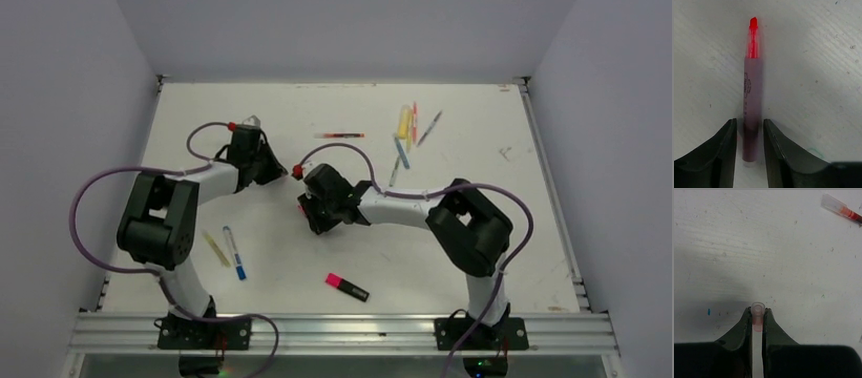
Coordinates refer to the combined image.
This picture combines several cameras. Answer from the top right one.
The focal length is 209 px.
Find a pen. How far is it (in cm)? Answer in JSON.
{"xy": [752, 92], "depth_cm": 14.1}
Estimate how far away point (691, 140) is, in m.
0.166
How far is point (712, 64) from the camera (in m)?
0.148
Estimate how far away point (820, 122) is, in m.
0.144
